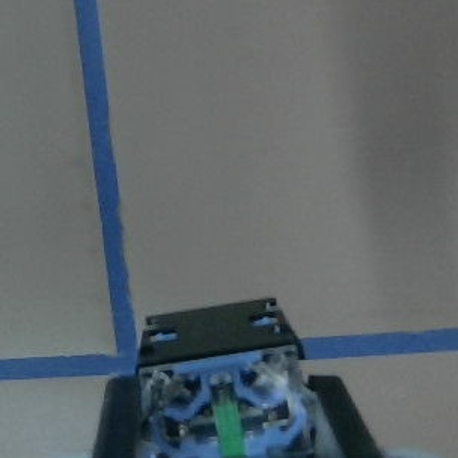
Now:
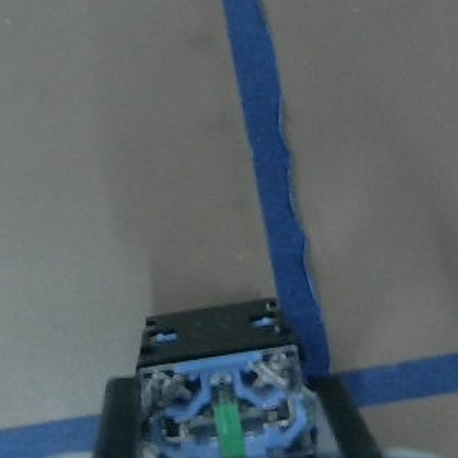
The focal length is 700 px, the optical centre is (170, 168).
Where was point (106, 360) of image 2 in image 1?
[16, 329]
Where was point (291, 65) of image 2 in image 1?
[127, 178]
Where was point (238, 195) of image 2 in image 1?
[94, 245]
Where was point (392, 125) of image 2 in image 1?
[178, 217]
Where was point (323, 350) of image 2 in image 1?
[134, 335]
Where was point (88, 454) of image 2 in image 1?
[2, 380]
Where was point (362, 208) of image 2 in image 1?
[160, 260]
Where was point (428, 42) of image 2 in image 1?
[200, 174]
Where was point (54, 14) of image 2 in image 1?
[4, 137]
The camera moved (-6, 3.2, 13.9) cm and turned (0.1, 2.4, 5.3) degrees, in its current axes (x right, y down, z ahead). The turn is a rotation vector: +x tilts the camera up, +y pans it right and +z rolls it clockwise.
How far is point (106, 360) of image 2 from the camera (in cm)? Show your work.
Same point in image 1: (16, 329)
Lens distortion: small
Corrected for the turn = (16, 329) rotated by (-0.1, -2.4, -5.3) degrees = (1, 347)
Disparity in x = 1 − 106 = -105 px
Pixels from centre = 1 − 170 = -169 px
Depth = (focal length × move right − pixels from centre × move ahead) ÷ disparity = (700 × (-6) − (-169) × 13.9) ÷ (-105) = (-4200 − (-2349.1)) ÷ (-105) = -1850.9 ÷ (-105) = 17.6 cm
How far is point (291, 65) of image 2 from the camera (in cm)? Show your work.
Same point in image 1: (127, 178)
Lens distortion: small
Corrected for the turn = (127, 178) rotated by (-0.1, -2.4, -5.3) degrees = (99, 185)
Disparity in x = 99 − 291 = -192 px
Pixels from centre = 99 − 170 = -71 px
Depth = (focal length × move right − pixels from centre × move ahead) ÷ disparity = (700 × (-6) − (-71) × 13.9) ÷ (-192) = (-4200 − (-986.9)) ÷ (-192) = -3213.1 ÷ (-192) = 16.7 cm
